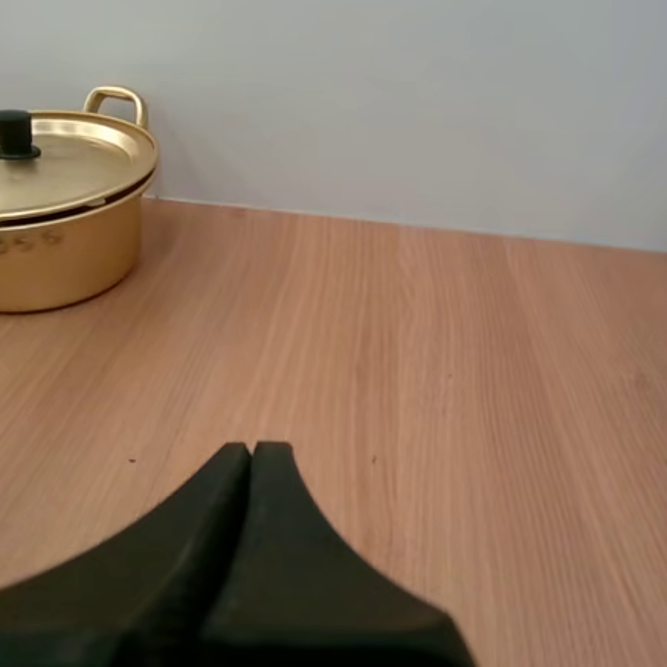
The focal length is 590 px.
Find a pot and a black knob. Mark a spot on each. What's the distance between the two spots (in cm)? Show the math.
Pot: pixel (16, 202), depth ≈ 31.3 cm
Black knob: pixel (11, 124), depth ≈ 34.4 cm
Difference across the image ≈ 5.4 cm
Depth difference = 34.4 − 31.3 = 3.1 cm
Straight-line distance = √(difference across the image² + depth difference²) = √(5.4² + 3.1²) = 6.2 cm
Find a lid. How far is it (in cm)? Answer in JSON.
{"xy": [11, 164], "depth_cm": 34.8}
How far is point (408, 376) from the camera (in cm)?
33.2
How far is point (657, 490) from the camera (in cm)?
27.8
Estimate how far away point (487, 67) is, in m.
0.410
